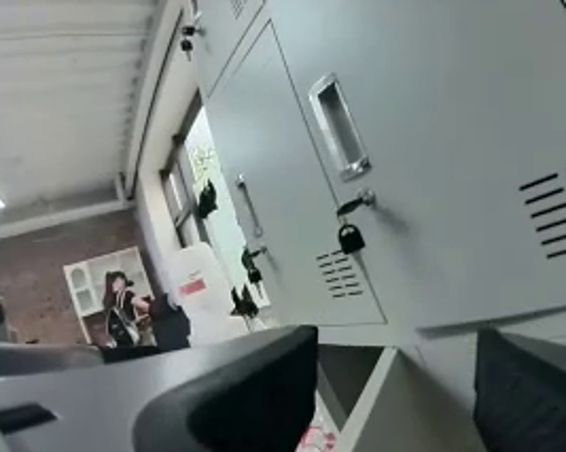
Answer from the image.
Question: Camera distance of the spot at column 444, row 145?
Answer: That's 9 in.

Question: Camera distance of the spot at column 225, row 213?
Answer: That's 110 in.

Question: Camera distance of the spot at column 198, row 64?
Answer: That's 25 in.

